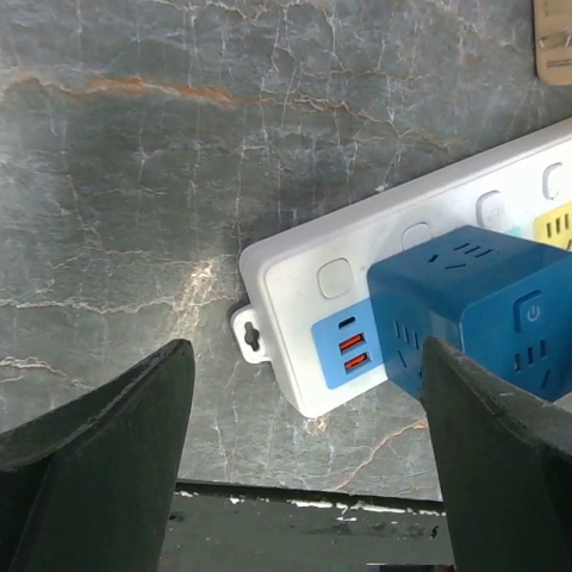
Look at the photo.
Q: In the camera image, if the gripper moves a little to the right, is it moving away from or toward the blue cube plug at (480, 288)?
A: toward
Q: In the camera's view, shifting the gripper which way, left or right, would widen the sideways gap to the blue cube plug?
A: left
